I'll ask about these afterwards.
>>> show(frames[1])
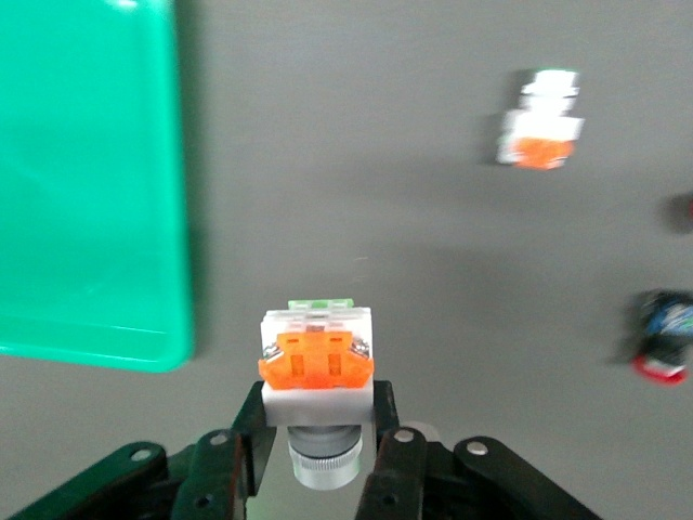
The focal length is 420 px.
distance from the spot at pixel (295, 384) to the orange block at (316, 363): 10 millimeters
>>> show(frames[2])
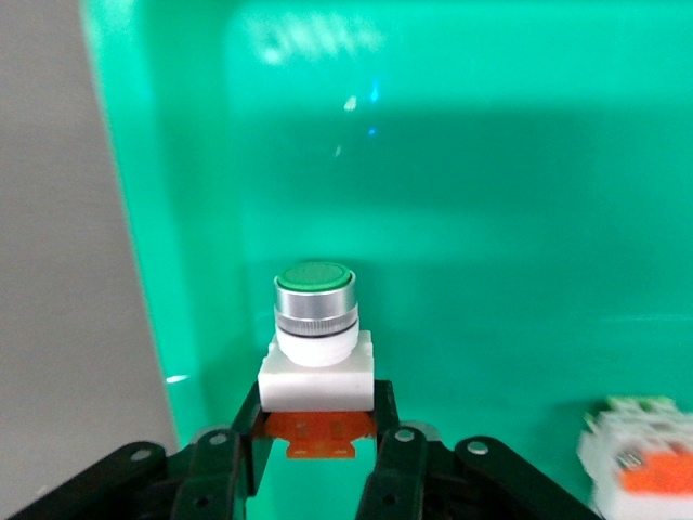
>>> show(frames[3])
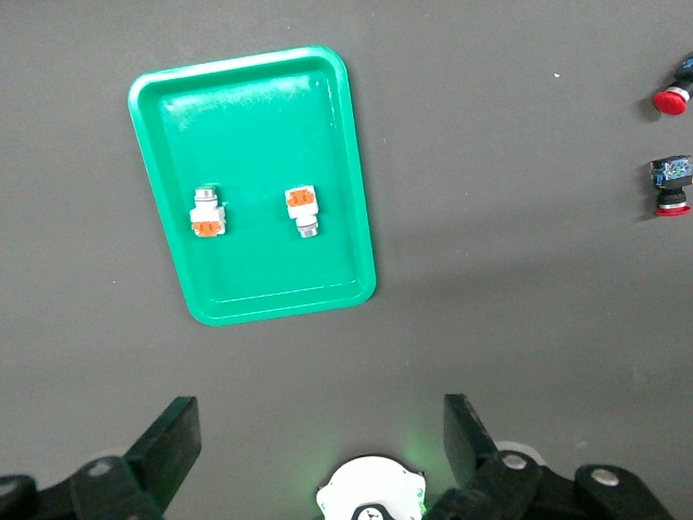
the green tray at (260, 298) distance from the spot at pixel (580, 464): 619 millimeters
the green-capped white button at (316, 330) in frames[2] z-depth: 130 millimeters
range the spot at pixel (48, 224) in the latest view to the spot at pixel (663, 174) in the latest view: 821 millimeters
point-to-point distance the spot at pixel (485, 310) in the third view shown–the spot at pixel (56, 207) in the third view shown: 617 millimeters
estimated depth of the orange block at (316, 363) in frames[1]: 138 millimeters
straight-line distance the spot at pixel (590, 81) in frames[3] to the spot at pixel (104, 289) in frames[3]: 713 millimeters
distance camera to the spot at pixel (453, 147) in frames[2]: 137 millimeters
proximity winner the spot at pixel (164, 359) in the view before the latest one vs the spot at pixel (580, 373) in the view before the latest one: The spot at pixel (164, 359) in the view before the latest one
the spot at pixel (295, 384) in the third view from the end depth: 139 millimeters
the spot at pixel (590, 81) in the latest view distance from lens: 526 millimeters
